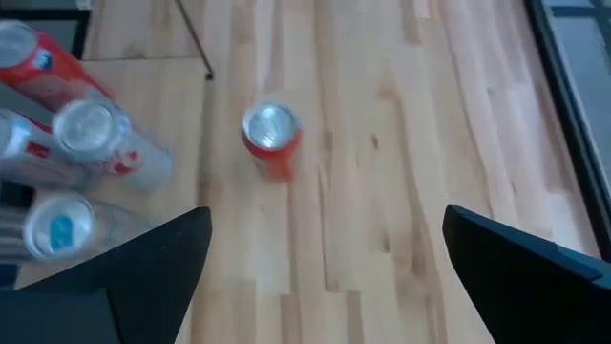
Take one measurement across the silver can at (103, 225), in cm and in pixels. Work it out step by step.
True size ~ 12.7 cm
Edge pixels: (24, 227), (151, 224)
Apparent size = sqrt((151 - 24)**2 + (227 - 224)**2) = 127 px
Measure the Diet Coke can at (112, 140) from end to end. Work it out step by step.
True size ~ 13.0 cm
Edge pixels: (55, 114), (172, 168)
Apparent size = sqrt((172 - 55)**2 + (168 - 114)**2) = 129 px
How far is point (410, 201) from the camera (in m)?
0.43
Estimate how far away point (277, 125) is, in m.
0.32
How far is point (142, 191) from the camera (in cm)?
37.9
